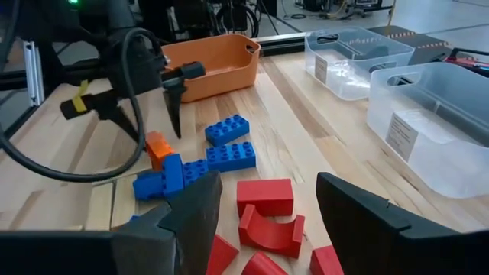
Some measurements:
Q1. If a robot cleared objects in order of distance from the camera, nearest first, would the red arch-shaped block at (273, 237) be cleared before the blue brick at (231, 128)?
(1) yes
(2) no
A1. 1

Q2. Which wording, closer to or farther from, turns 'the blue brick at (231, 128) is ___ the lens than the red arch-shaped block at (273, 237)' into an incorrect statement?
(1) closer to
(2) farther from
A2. 1

